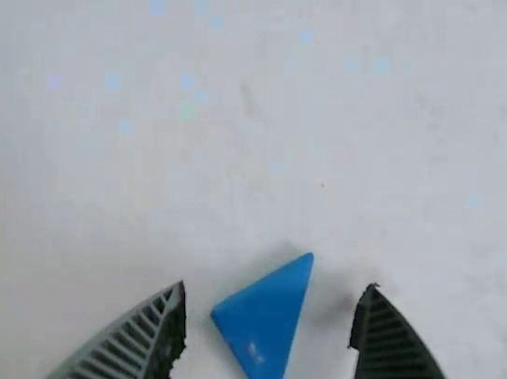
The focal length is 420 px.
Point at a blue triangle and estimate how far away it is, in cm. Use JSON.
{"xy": [256, 320], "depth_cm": 11.3}
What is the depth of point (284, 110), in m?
0.116
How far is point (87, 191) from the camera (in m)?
0.119
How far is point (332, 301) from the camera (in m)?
0.119
